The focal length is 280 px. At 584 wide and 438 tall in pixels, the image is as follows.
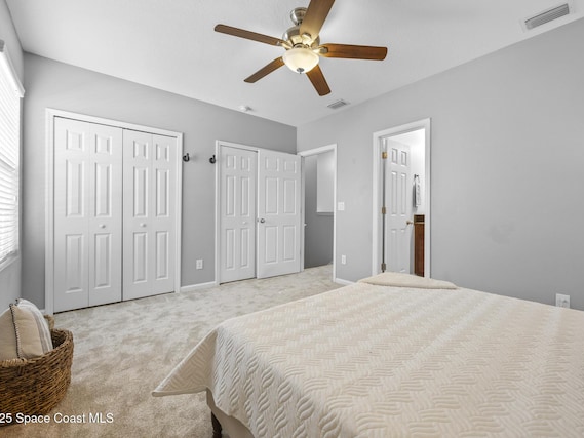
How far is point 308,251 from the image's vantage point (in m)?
5.38

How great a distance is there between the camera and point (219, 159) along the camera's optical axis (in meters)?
3.97

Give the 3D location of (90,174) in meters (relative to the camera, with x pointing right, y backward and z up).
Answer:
(-2.17, -3.10, 0.48)

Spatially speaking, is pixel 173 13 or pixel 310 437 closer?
pixel 310 437

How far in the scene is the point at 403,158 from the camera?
397 centimetres

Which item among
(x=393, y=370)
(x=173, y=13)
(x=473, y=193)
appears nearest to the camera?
(x=393, y=370)

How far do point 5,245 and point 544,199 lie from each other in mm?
4421

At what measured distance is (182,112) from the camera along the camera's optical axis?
12.0 ft

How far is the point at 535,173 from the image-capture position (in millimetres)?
2284

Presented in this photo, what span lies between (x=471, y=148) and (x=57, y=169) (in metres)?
4.16

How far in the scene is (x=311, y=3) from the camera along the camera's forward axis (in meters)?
1.58

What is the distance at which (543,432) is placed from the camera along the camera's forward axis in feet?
1.96

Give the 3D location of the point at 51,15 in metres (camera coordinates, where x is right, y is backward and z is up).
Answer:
(-1.87, -2.25, 1.59)

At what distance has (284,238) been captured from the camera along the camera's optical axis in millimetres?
4614

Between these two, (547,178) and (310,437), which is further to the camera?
(547,178)

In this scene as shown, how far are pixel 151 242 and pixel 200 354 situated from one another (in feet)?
8.51

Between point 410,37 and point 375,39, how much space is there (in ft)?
0.96

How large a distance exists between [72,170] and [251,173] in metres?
2.13

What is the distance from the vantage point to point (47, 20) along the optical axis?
7.57 ft

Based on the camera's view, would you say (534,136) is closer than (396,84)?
Yes

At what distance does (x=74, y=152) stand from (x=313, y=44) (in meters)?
2.69

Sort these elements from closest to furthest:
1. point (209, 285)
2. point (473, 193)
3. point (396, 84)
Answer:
point (473, 193) → point (396, 84) → point (209, 285)

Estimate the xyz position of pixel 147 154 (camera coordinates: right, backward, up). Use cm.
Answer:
(-173, -341, 78)
